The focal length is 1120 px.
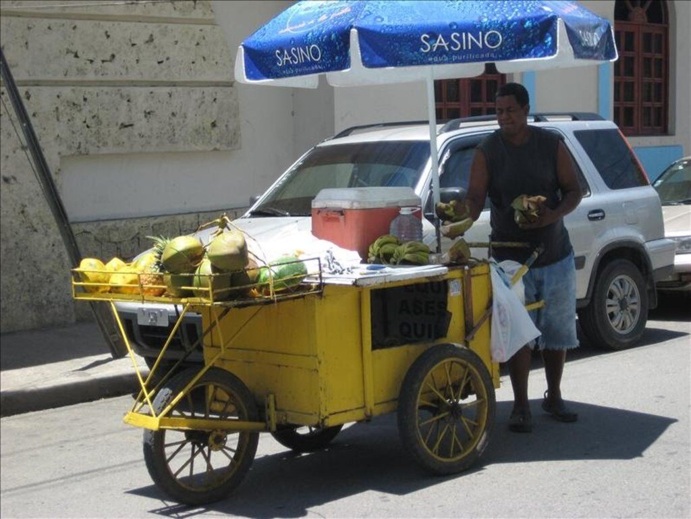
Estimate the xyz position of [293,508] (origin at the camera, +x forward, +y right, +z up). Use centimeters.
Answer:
(550, -25, -122)

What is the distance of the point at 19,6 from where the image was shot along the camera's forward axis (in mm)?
10586

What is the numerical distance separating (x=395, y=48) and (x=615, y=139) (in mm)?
3544

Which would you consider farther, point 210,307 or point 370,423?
point 370,423

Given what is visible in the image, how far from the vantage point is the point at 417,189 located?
7668mm

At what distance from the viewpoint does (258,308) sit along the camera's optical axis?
5.55 meters

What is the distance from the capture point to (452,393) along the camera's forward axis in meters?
5.91

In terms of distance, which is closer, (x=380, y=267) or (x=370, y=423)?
(x=380, y=267)

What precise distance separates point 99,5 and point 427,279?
6692 millimetres

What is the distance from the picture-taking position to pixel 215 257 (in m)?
5.01

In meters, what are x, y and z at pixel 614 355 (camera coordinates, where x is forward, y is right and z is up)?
(8.96, 2.15, -0.76)

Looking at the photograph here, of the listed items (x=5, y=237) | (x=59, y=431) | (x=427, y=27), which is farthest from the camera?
(x=5, y=237)

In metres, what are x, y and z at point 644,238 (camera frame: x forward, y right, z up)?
(9.19, 2.45, 0.17)

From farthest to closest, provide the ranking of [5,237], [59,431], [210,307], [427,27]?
[5,237] > [59,431] > [427,27] > [210,307]

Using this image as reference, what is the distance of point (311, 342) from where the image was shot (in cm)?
538

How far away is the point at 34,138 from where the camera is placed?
931 cm

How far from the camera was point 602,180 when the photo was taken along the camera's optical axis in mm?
8969

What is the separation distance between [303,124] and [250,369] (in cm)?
761

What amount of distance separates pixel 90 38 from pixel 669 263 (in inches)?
234

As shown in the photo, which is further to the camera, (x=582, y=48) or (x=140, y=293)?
(x=582, y=48)

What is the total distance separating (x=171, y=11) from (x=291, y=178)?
4.16m

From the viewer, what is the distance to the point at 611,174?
9.07 meters

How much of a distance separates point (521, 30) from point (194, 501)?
308cm
